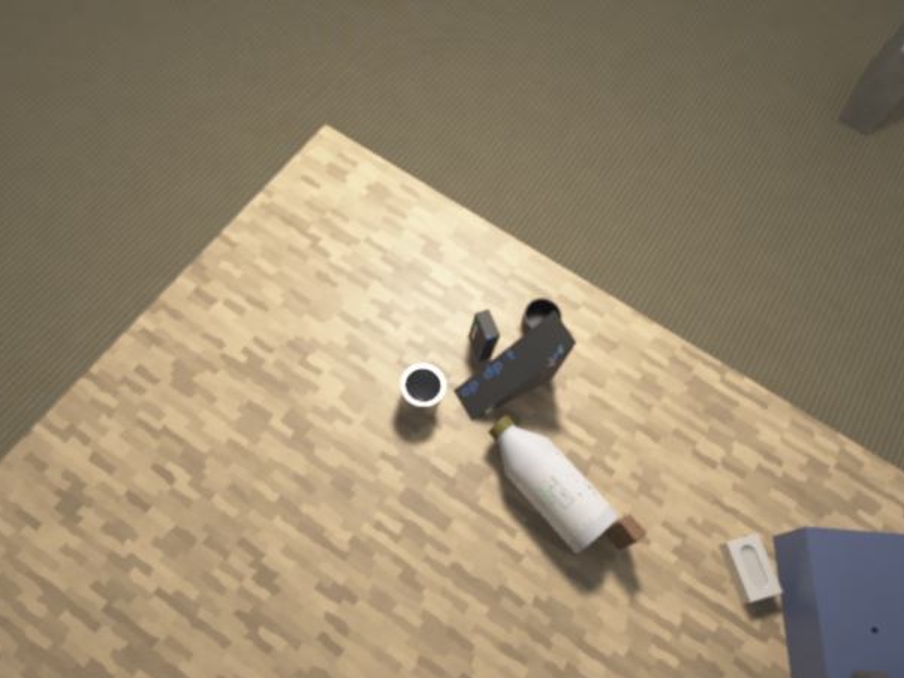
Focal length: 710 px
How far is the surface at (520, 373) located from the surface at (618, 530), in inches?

8.0

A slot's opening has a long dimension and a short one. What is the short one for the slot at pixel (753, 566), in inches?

0.8

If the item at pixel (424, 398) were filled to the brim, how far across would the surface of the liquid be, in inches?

1.7

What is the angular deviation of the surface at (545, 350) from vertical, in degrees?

47

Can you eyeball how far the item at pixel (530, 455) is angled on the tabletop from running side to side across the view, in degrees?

49

